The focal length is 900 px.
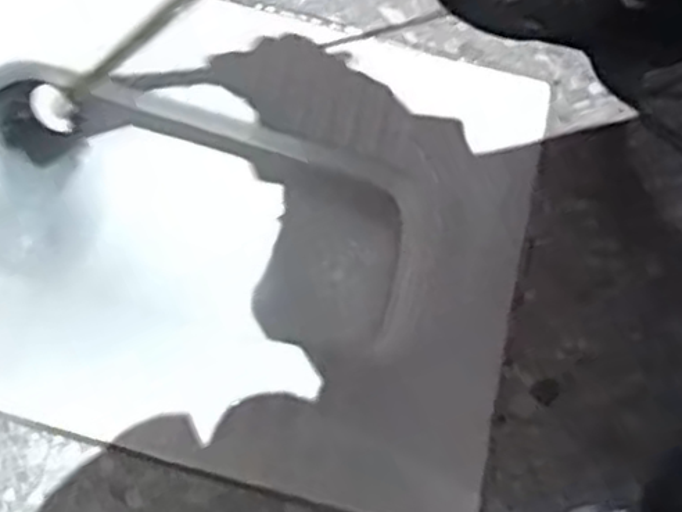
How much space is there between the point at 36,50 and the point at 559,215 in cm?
49.0

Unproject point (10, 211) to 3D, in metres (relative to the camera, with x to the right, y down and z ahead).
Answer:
(-0.338, -0.046, 0.890)

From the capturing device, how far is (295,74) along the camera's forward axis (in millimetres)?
839

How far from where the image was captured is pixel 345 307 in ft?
2.786

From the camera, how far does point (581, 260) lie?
2.697ft

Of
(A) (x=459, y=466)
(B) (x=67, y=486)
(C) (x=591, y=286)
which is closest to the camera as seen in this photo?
(B) (x=67, y=486)

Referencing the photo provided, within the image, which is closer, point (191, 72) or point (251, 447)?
point (251, 447)

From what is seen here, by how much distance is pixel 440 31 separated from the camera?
87.5cm

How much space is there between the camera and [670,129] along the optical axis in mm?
881

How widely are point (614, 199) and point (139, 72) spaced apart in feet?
1.440

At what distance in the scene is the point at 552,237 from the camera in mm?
824

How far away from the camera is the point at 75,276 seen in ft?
3.017

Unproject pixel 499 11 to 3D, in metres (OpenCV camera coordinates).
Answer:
(0.139, -0.219, 0.858)

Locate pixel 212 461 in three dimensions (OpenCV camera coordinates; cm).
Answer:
(-10.0, 16.1, 69.9)

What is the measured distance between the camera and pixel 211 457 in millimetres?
700

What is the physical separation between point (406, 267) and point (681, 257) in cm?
23.5

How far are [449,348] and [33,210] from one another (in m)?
0.443

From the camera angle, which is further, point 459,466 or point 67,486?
point 459,466

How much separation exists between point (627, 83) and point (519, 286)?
0.758ft

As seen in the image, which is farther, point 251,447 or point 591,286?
point 591,286

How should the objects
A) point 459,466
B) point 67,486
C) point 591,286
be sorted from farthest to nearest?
point 591,286 > point 459,466 > point 67,486

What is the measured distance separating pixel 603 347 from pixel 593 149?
0.189m

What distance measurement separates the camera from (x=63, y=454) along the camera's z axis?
2.220 feet
